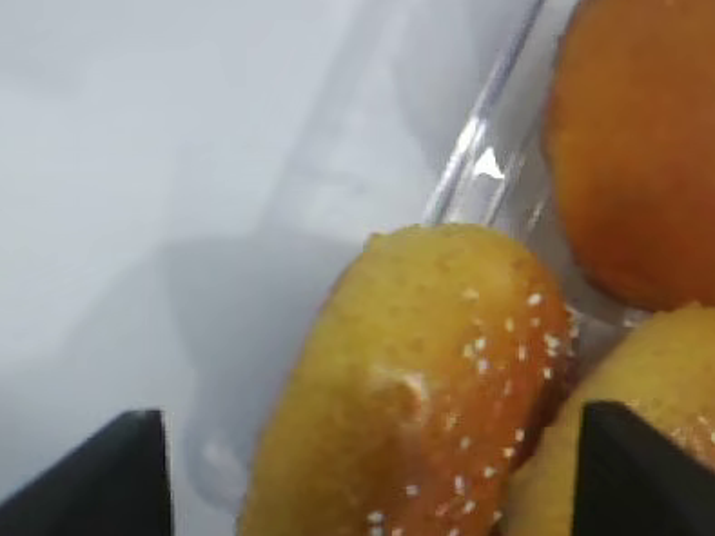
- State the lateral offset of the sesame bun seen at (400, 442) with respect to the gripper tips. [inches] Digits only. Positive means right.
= 0.2
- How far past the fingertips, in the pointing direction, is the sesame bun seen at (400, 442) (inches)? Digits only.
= 1.2
